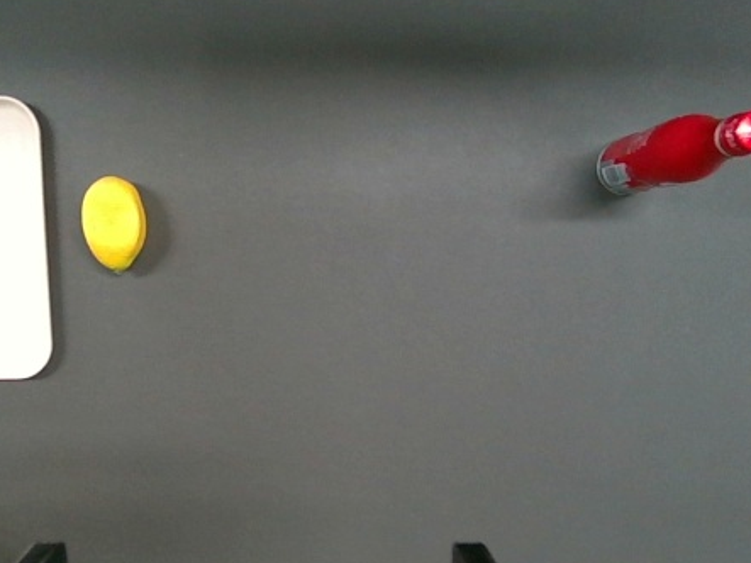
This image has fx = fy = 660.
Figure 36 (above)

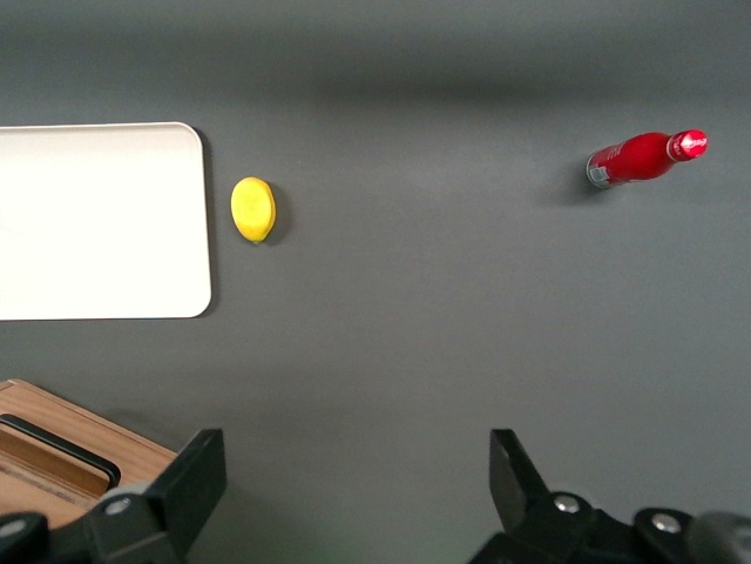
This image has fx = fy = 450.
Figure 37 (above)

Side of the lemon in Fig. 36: left.
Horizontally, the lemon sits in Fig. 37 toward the left.
